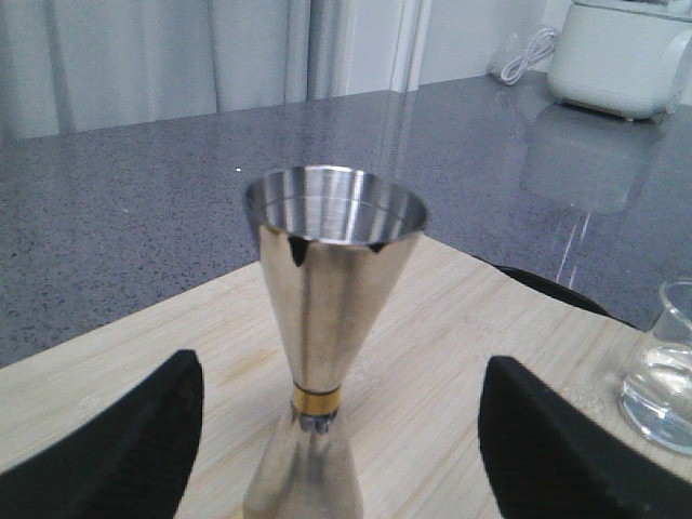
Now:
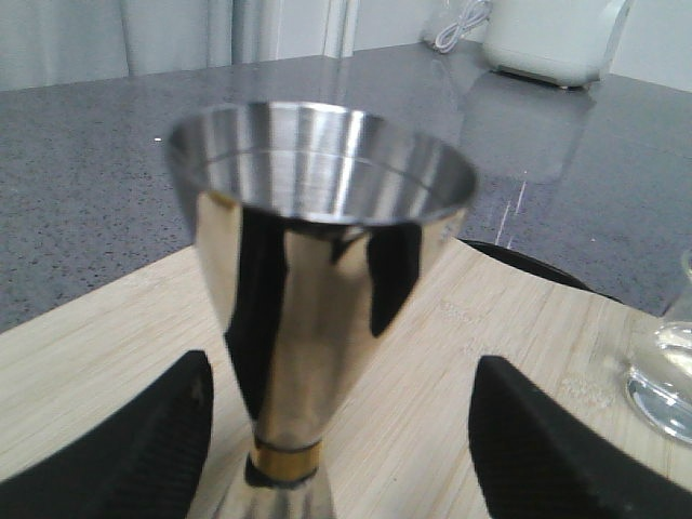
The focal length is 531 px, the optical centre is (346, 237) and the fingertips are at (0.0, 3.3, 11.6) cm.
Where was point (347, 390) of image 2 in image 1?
[351, 350]
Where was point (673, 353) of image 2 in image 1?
[660, 371]
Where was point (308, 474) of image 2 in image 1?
[329, 414]
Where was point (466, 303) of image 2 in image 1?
[488, 319]
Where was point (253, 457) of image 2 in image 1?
[293, 399]
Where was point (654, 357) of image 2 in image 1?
[643, 374]
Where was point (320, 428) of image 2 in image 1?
[337, 379]
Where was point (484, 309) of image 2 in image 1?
[504, 326]
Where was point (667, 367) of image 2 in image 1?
[656, 383]
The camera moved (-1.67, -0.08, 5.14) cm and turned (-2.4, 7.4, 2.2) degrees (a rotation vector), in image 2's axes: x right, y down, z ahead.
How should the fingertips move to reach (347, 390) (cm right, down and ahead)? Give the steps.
Match in image 1: (351, 350)
Lens distortion: small
Corrected for the turn = (351, 350) rotated by (2.4, -7.4, -2.2) degrees = (286, 329)
Parallax in x = 286 - 347 = -61 px
Pixels from centre = 286 - 346 = -60 px
Depth = (focal length · move right - pixels from centre · move ahead) / parallax = (531 · (-1.67) - (-60) · 5.14) / (-61) = (-886.77 - (-308.4)) / (-61) = -578.37 / (-61) = 9.5 cm
Right of the camera = (x - centre x) · depth / focal length = (347 - 346) · 9.5 / 531 = 0.0 cm
Down from the camera = (y - centre y) · depth / focal length = (390 - 237) · 9.5 / 531 = 2.7 cm
From the fingertips = (right, down, depth) - fingertips = (0.0, 2.7, 9.5) - (0.0, 3.3, 11.6) = (0.0, -0.6, -2.1) cm
Between the fingers? maybe
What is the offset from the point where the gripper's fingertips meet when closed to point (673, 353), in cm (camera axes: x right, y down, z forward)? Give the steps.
Match in image 1: (660, 371)
Lens distortion: small
Corrected for the turn = (660, 371) rotated by (2.4, -7.4, -2.2) degrees = (575, 330)
Parallax in x = 575 - 673 = -98 px
Pixels from centre = 575 - 346 = 229 px
Depth = (focal length · move right - pixels from centre · move ahead) / parallax = (531 · (-1.67) - 229 · 5.14) / (-98) = (-886.77 - 1177.06) / (-98) = -2063.83 / (-98) = 21.1 cm
Right of the camera ≈ 12.8 cm
Down from the camera ≈ 4.5 cm
From the fingertips = (right, down, depth) - fingertips = (12.8, 4.5, 21.1) - (0.0, 3.3, 11.6) = (12.8, 1.2, 9.5) cm
Between the fingers? no
